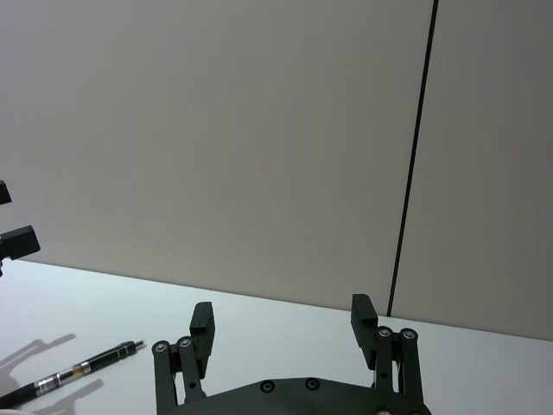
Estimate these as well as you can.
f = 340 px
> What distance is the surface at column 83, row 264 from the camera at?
Approx. 508 mm.
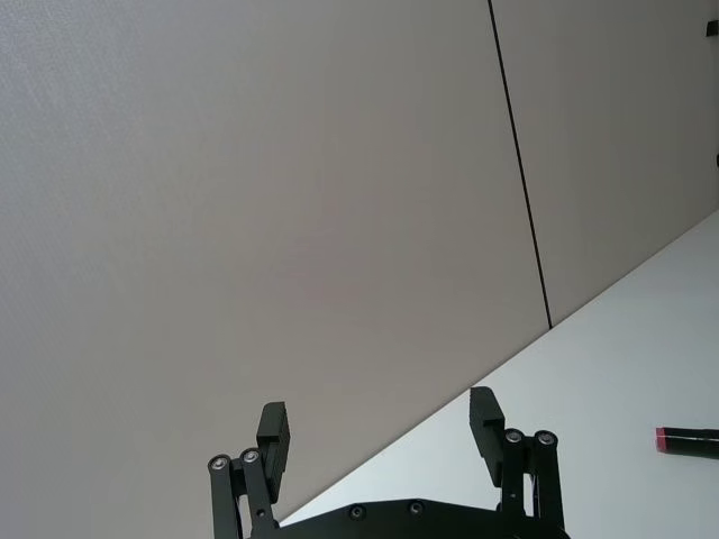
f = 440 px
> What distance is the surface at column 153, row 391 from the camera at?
Approx. 298 mm.
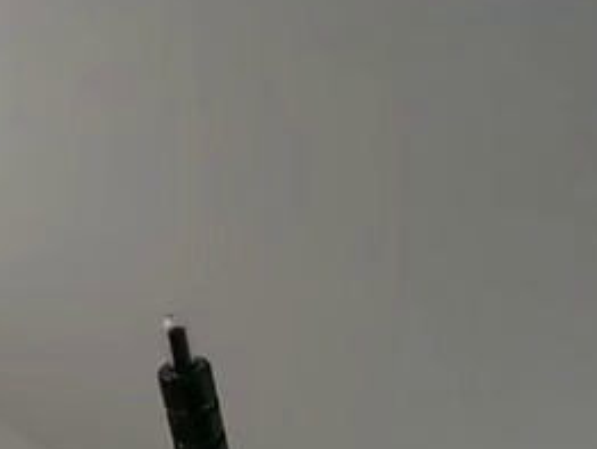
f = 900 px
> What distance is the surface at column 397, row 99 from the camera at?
Approx. 339 mm.
